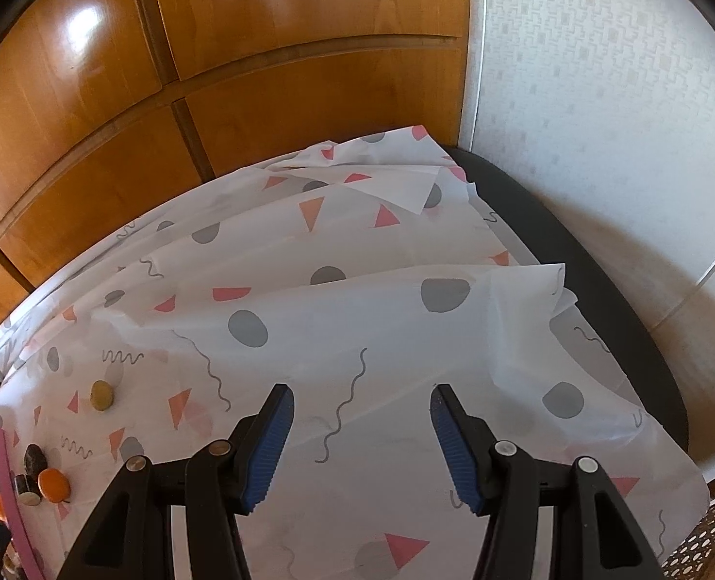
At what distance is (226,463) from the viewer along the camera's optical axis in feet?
0.217

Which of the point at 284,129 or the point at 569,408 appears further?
the point at 284,129

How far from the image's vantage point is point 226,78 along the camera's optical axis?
0.808 feet

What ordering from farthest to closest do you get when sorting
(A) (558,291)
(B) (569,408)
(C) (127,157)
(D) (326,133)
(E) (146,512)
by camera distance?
(D) (326,133) → (C) (127,157) → (A) (558,291) → (B) (569,408) → (E) (146,512)

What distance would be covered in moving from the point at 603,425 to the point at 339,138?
1.361ft

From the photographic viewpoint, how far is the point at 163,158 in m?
0.279

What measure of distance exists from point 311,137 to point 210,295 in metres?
0.235

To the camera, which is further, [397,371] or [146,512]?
[397,371]

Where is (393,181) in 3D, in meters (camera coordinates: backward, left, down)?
(-0.278, -0.035, -0.107)

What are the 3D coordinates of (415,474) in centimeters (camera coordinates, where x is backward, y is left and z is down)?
(-15.7, -3.6, 11.3)

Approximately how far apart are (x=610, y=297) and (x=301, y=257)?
313 millimetres

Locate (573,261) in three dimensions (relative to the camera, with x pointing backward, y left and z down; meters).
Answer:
(-0.255, -0.228, -0.035)

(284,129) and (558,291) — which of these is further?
(284,129)

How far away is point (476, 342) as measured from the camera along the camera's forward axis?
178mm

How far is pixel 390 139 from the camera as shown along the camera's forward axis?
277mm

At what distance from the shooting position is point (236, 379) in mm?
202

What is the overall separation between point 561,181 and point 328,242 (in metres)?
0.289

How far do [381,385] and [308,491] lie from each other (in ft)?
0.282

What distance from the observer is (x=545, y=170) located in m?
0.304

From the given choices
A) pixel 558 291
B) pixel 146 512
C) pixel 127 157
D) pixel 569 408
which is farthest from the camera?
pixel 127 157

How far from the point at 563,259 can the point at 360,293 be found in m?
0.227

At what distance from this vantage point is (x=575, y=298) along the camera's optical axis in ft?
0.722

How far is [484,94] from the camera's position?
342 millimetres
